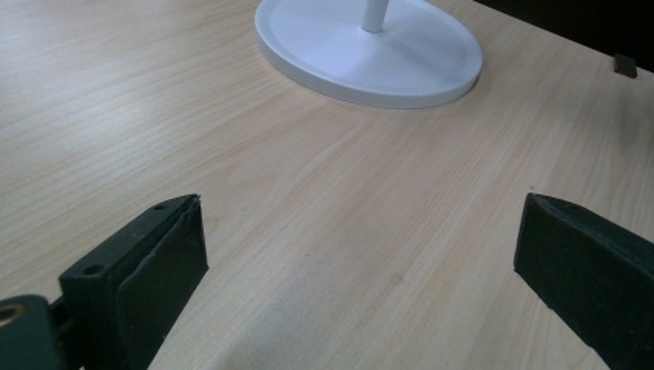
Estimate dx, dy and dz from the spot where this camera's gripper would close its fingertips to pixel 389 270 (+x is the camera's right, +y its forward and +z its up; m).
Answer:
(0.021, 0.052, -0.035)

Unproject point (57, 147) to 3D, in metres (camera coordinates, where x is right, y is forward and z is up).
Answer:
(-0.150, 0.185, 0.021)

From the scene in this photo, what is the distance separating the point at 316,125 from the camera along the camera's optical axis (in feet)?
0.744

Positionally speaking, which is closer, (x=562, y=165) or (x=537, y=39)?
(x=562, y=165)

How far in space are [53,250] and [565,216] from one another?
0.192 meters

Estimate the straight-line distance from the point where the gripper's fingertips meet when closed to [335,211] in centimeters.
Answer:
7.1

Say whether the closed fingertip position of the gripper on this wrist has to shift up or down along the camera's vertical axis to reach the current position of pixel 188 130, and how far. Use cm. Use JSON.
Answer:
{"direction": "up", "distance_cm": 4.2}

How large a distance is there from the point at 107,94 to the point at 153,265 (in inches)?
7.82

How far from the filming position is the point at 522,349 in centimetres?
15.0

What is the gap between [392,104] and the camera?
24.8 centimetres

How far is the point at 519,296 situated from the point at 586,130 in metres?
0.188

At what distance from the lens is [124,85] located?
226mm

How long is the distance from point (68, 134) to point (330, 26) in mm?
217

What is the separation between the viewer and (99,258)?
62mm

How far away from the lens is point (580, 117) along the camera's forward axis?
0.284 m

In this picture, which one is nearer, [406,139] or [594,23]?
[406,139]

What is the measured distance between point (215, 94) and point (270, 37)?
2.97 inches

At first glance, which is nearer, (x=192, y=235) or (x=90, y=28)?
(x=192, y=235)

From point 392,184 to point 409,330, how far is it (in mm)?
85

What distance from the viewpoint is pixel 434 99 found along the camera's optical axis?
0.256 m

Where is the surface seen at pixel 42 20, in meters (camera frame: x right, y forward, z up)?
(-0.223, 0.261, 0.129)

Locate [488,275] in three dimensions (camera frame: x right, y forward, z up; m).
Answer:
(0.083, 0.172, -0.046)

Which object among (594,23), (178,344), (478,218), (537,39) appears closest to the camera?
(178,344)

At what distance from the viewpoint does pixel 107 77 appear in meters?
0.229

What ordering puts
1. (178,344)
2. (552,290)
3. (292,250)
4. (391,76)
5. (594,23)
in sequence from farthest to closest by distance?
(594,23)
(391,76)
(292,250)
(178,344)
(552,290)

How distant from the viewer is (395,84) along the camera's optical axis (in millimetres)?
254

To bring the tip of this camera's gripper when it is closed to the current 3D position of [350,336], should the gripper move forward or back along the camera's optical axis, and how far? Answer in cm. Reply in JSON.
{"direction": "forward", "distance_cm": 3.0}
